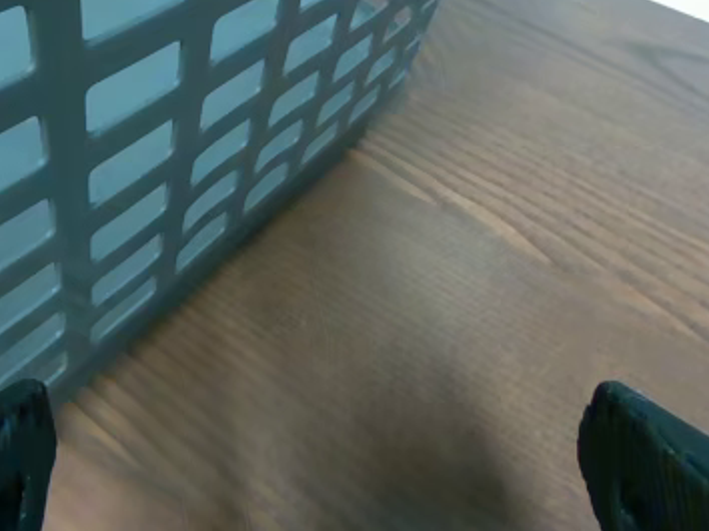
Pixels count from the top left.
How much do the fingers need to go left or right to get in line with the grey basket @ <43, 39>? 4 centimetres left
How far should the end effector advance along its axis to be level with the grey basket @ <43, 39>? Approx. 4 centimetres
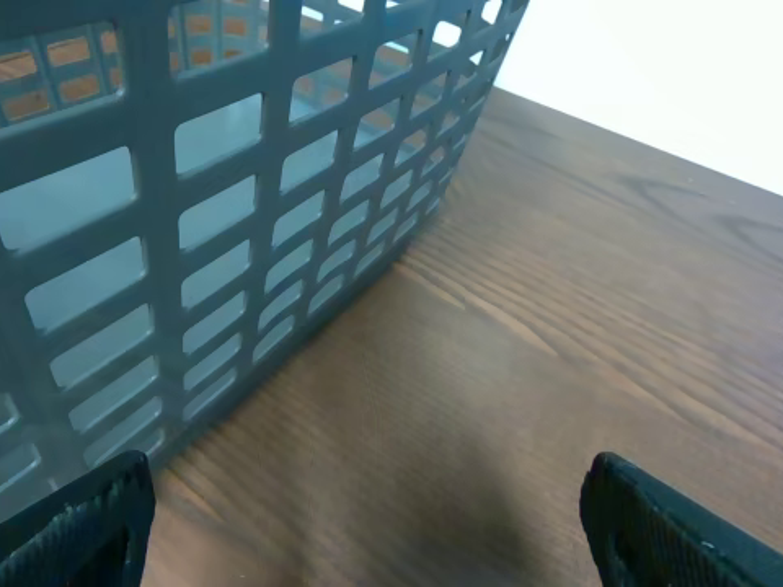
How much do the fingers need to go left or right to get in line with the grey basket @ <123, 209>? 5 centimetres left
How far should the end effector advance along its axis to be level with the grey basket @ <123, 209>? Approx. 3 centimetres
